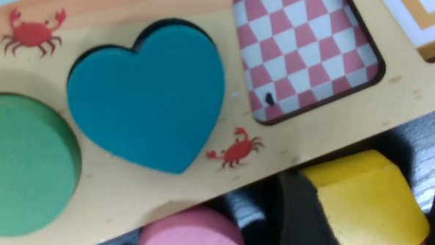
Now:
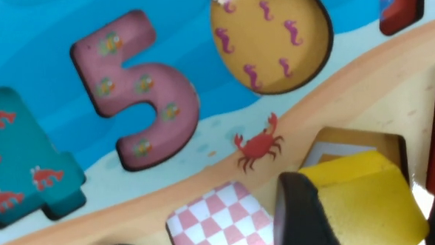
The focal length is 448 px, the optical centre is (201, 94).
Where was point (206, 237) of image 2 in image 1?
[273, 35]
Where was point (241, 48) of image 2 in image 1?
out of view
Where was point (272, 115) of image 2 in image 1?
out of view
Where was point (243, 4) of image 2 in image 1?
out of view
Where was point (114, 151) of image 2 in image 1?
out of view
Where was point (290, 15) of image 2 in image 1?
out of view
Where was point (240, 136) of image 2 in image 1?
out of view
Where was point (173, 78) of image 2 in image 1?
out of view
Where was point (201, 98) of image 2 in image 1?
out of view
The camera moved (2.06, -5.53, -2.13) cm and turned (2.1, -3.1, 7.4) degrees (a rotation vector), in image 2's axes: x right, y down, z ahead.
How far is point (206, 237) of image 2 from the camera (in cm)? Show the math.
Same point in image 1: (273, 35)
Lens distortion: small
Corrected for the turn = (273, 35) rotated by (-2.1, 3.1, -7.4) degrees = (290, 41)
Disparity in y = 41 - 237 = -196 px
Pixels from centre = 41 - 94 = -53 px
Depth = (focal length × move down - pixels from centre × move ahead) / disparity = (448 × (-5.53) - (-53) × (-2.13)) / (-196) = (-2477.44 - 112.89) / (-196) = -2590.33 / (-196) = 13.2 cm
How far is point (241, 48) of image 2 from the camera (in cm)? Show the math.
Same point in image 1: out of view, so can't triangulate
Depth ≈ 11.9 cm
